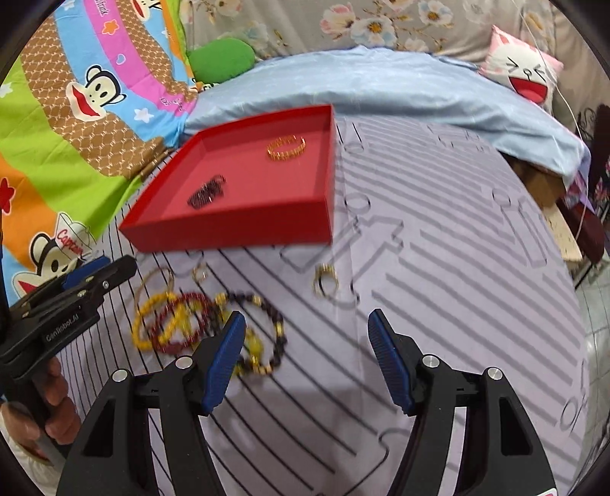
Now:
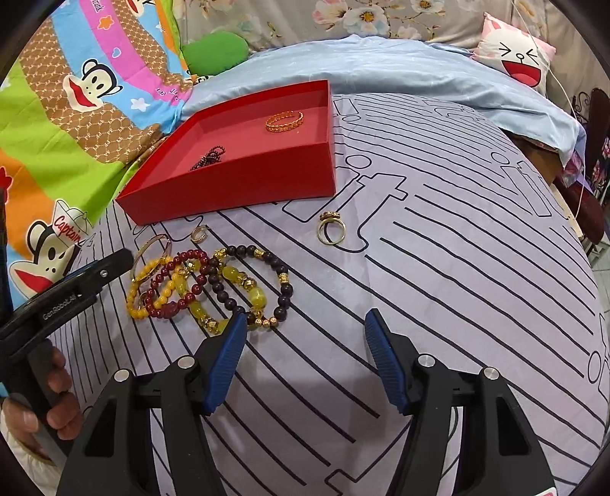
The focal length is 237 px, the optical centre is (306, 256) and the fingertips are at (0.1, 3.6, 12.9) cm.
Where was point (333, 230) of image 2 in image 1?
[327, 283]
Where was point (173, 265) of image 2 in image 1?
[176, 303]
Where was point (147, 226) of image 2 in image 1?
[149, 253]
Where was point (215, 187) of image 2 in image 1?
[216, 230]
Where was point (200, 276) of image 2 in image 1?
[201, 320]
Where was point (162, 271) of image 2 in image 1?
[165, 307]
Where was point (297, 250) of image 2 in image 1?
[293, 301]
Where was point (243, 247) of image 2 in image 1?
[242, 293]
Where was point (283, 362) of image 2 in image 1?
[277, 404]
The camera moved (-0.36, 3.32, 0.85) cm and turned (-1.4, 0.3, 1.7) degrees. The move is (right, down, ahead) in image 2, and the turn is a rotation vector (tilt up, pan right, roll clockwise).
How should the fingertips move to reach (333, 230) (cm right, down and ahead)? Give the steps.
In image 1: (327, 283)
Lens distortion: small
Without the rotation = (327, 283) rotated by (1.4, -0.3, -1.7) degrees = (326, 277)
Parallax in y = 277 - 230 = 47 px
Pixels from centre = 277 - 256 = 21 px
Depth = (focal length * move down - pixels from centre * move ahead) / parallax = (237 * 3.32 - 21 * 0.85) / 47 = (786.84 - 17.85) / 47 = 768.99 / 47 = 16.4 cm
Right of the camera = (x - centre x) * depth / focal length = (333 - 306) * 16.4 / 237 = 1.9 cm
Down from the camera = (y - centre y) * depth / focal length = (230 - 256) * 16.4 / 237 = -1.8 cm
Offset = (right, down, depth) - fingertips = (1.9, -1.8, 16.4) - (0.1, 3.6, 12.9) = (1.8, -5.4, 3.5) cm
Would closing now pinch that exact spot? no
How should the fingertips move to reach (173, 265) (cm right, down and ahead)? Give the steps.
In image 1: (176, 303)
Lens distortion: too large to triangulate
Depth by eye ≈ 17.6 cm
Right of the camera ≈ -11.1 cm
Down from the camera ≈ 0.7 cm
Offset = (right, down, depth) - fingertips = (-11.1, 0.7, 17.6) - (0.1, 3.6, 12.9) = (-11.2, -2.9, 4.7) cm
Would closing now pinch that exact spot? no
